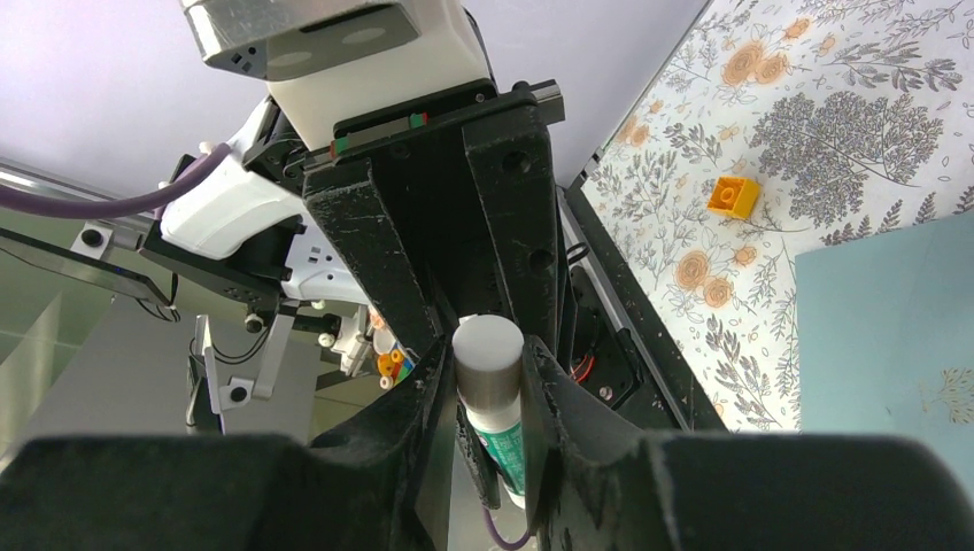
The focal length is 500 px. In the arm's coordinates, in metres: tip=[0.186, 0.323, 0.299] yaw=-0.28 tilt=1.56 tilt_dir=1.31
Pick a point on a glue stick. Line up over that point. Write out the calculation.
Glue stick: at (488, 339)
Going straight down, the gripper lands at: (957, 485)
Offset right in the picture ≈ 0.012 m, after correcting for the viewing angle (in raw pixels, the point is left of the landing spot)
Offset up in the picture ≈ -0.007 m, after correcting for the viewing angle (in raw pixels, the point is above the landing spot)
Picture right, in the arm's axes = (cos(yaw), sin(yaw)) = (cos(-0.28), sin(-0.28)) = (0.961, -0.276)
Picture up, in the arm's axes = (-sin(yaw), cos(yaw)) = (0.276, 0.961)
Move = offset right · picture right + offset up · picture up = 0.012 · (0.961, -0.276) + (-0.007) · (0.276, 0.961) = (0.010, -0.010) m
Target = tip + move = (0.186, 0.323) + (0.010, -0.010) = (0.196, 0.313) m
Distance to move = √(0.010² + (-0.010)²) = 0.014 m
Lined up before moving (within 0.02 m)? 0.014 < 0.02, so yes
